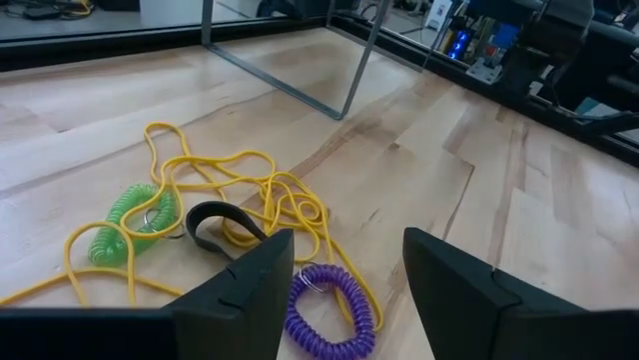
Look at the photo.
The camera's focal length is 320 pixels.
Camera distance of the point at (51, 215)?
174 mm from the camera.
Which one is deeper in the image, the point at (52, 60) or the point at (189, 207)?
The point at (52, 60).
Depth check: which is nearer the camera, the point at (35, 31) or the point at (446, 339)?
The point at (446, 339) sits closer.
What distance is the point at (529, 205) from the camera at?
I'd say 324 mm.
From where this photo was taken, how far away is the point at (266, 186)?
236 mm from the camera.
